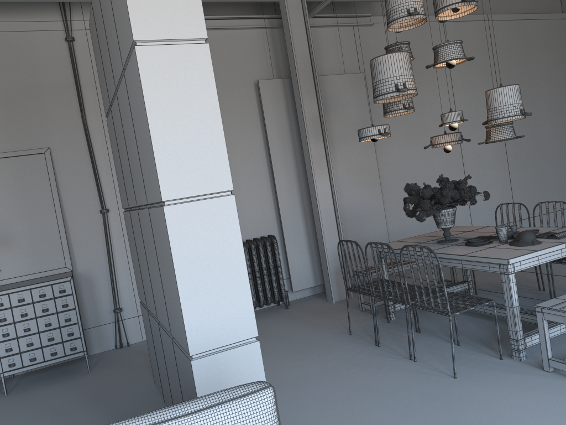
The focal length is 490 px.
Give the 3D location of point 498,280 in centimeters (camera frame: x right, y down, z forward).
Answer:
(266, 84, 605)

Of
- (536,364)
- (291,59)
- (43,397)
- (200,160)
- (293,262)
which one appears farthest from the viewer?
(293,262)

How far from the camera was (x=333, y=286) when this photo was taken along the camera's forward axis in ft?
20.8

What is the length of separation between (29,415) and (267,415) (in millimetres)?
3467

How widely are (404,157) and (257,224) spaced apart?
2.62 metres

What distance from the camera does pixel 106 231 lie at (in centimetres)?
576

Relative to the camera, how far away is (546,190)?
8.81 metres

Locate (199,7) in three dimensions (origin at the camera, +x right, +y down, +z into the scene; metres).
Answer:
(-0.44, -1.09, 2.60)

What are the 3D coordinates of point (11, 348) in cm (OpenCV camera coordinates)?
(-267, 133, 482)

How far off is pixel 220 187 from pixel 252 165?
396 centimetres

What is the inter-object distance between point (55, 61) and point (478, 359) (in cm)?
535

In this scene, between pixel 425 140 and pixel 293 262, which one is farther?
pixel 425 140

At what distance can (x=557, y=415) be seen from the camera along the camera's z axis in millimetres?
2893

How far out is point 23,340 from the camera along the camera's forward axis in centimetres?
486

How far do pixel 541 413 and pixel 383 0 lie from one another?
559 centimetres

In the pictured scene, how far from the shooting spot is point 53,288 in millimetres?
4977

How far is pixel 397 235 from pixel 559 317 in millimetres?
4203

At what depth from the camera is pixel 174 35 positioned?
2.55 meters

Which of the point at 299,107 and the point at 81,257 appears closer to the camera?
the point at 81,257

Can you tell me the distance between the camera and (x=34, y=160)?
18.0ft

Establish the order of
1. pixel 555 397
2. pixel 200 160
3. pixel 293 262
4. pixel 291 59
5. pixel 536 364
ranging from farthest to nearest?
pixel 293 262, pixel 291 59, pixel 536 364, pixel 555 397, pixel 200 160

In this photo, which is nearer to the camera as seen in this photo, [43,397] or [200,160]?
[200,160]

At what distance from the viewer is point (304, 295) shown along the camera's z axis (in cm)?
685
